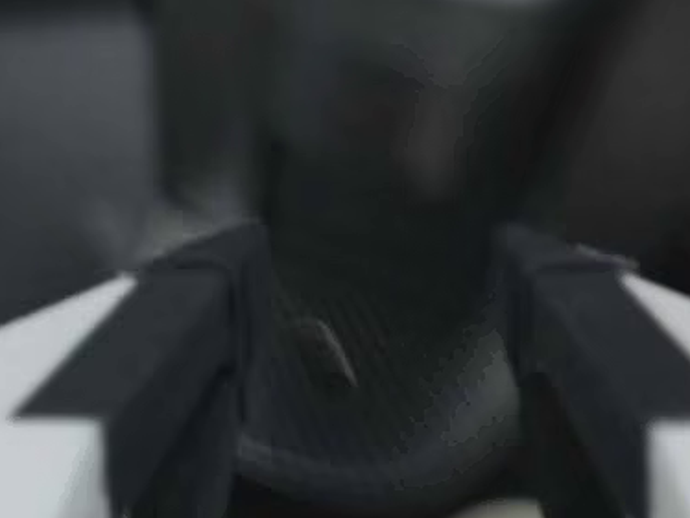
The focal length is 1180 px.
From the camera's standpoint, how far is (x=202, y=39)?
444 mm

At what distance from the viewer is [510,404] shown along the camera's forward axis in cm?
49.2

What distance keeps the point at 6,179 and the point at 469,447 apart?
0.255 metres

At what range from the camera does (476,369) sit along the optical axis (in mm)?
498

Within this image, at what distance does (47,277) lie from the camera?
1.744 feet

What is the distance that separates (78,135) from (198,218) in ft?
0.327

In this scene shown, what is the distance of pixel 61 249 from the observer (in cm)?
54.3

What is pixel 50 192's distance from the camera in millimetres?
564

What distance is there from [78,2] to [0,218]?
6.50 inches

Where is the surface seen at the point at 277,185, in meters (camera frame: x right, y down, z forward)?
(-0.028, -0.031, 0.491)

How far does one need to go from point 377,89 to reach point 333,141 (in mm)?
45

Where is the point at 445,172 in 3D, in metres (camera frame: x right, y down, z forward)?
(0.038, -0.033, 0.445)

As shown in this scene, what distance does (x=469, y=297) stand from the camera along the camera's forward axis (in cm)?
51.1

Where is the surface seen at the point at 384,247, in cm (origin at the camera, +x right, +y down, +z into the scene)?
(1.7, -0.5, 50.4)

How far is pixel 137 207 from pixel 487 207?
18.5cm

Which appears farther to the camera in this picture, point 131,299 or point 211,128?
point 211,128

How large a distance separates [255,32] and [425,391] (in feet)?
0.544

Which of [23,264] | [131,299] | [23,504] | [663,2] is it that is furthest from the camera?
[23,264]

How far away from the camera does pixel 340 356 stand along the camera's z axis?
49.3cm

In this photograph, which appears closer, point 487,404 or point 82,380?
point 82,380

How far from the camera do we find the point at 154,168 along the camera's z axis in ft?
1.915

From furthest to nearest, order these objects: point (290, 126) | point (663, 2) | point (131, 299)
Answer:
point (290, 126)
point (663, 2)
point (131, 299)
